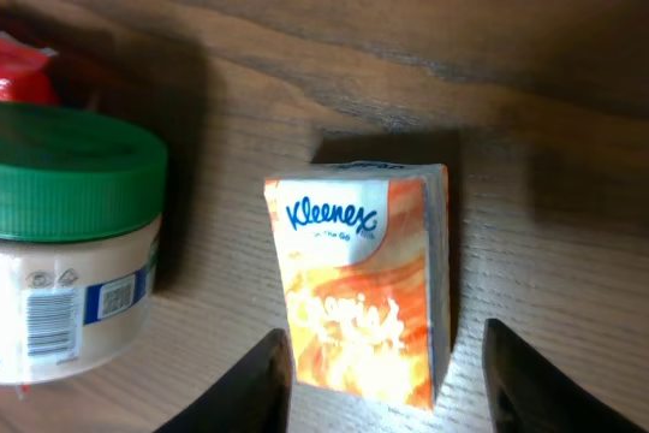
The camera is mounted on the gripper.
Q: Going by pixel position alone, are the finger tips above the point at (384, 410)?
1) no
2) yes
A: 2) yes
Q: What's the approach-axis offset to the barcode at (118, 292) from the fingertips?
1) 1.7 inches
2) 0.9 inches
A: 1) 1.7 inches
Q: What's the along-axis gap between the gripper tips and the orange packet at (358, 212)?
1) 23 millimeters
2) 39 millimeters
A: 1) 23 millimeters
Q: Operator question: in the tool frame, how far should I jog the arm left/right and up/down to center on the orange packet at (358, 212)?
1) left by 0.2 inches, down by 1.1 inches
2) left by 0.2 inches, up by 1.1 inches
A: 2) left by 0.2 inches, up by 1.1 inches
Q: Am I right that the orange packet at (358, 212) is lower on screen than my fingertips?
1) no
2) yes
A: 1) no
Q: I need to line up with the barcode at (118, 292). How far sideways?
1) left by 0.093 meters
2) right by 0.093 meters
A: 1) left by 0.093 meters
